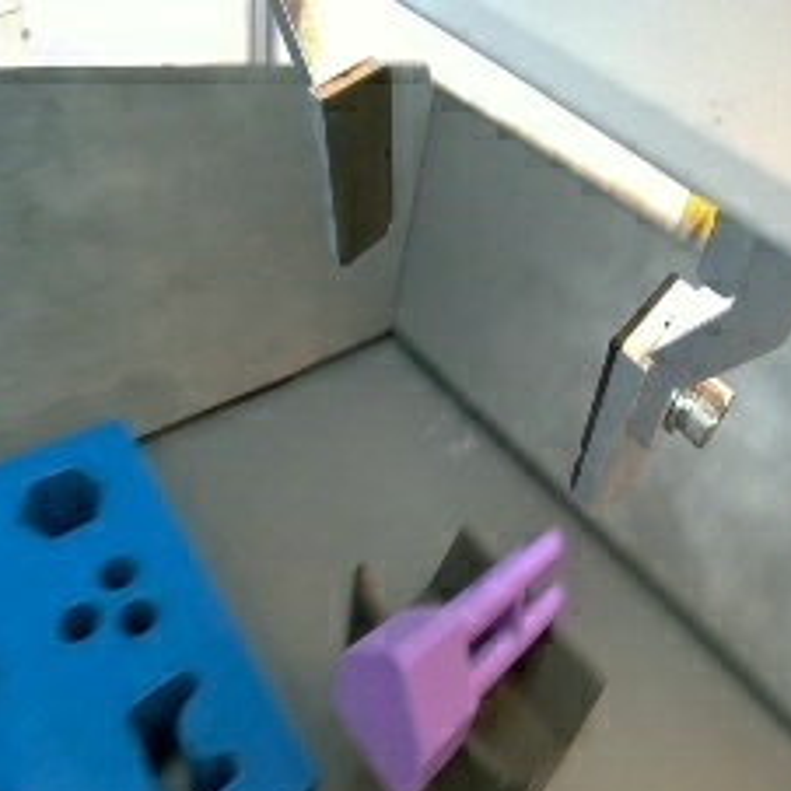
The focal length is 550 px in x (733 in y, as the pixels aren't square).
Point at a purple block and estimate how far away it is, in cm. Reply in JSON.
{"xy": [407, 694], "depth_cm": 22.5}
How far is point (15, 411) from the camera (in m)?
0.36
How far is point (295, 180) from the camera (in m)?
0.50
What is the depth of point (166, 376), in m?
0.42
